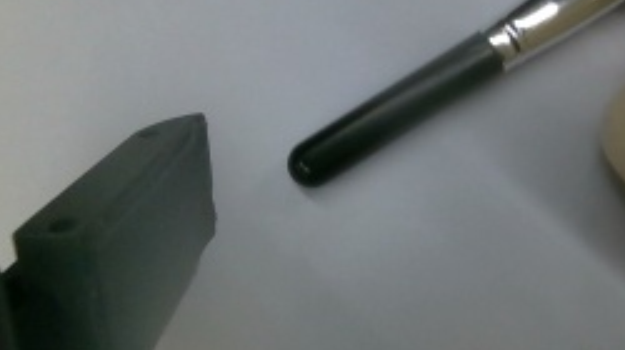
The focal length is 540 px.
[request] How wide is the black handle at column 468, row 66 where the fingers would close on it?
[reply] 1.4 cm.
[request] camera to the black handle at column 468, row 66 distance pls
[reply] 18.1 cm.
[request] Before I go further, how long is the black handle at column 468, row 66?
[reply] 7.7 cm.
